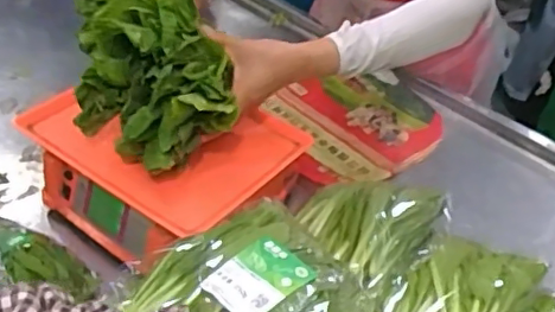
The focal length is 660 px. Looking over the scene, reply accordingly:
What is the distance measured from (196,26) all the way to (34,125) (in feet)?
0.808

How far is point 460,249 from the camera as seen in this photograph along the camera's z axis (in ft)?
2.519

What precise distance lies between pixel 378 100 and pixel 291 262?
25.26 inches

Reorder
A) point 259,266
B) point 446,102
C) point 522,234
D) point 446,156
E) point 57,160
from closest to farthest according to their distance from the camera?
point 259,266
point 57,160
point 522,234
point 446,156
point 446,102

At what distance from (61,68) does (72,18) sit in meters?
0.204

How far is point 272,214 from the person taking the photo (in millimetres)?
600

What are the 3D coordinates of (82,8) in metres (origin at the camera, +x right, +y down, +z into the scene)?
(-0.387, -0.291, 1.323)

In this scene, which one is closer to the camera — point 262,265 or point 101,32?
point 262,265

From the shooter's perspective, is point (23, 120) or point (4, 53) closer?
point (23, 120)

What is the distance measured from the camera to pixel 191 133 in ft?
2.370

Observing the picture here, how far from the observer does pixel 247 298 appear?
513 millimetres

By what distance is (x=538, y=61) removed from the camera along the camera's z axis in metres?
2.459

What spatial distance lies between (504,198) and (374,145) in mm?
211

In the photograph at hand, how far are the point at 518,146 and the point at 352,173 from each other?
271mm

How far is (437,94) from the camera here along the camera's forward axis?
112.7cm

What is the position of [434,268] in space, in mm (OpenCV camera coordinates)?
(177, 127, 745)

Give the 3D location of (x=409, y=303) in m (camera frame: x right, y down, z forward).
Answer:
(0.147, 0.164, 0.734)

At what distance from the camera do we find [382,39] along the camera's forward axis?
30.76 inches

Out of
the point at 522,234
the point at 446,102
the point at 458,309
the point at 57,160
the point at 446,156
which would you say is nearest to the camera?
the point at 458,309

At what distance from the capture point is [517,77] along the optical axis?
8.291 feet

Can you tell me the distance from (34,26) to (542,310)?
3.372 ft

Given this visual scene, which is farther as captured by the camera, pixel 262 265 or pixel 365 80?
pixel 365 80

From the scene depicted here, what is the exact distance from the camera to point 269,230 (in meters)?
0.572
